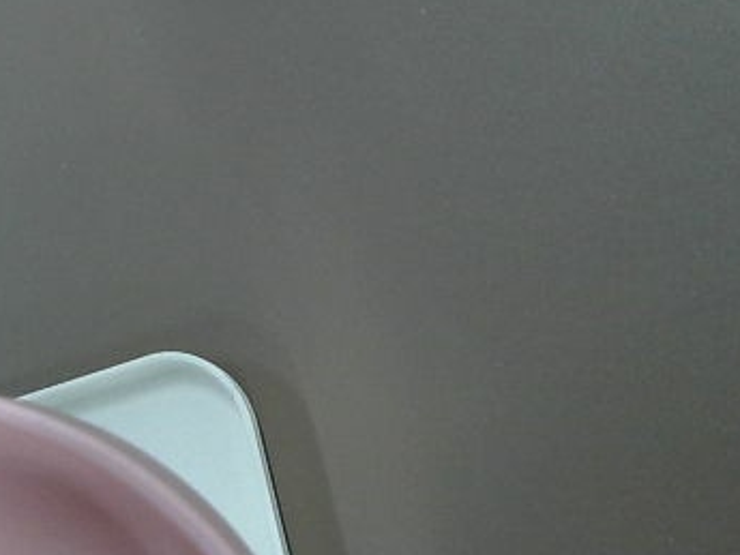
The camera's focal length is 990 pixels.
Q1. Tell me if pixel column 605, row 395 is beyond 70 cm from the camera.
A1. nope

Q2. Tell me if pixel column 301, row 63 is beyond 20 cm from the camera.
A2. yep

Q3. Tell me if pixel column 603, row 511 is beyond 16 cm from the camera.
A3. yep

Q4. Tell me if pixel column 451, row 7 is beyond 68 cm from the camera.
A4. nope

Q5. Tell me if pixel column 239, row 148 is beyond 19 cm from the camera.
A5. yep

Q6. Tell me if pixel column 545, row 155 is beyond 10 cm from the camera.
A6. yep

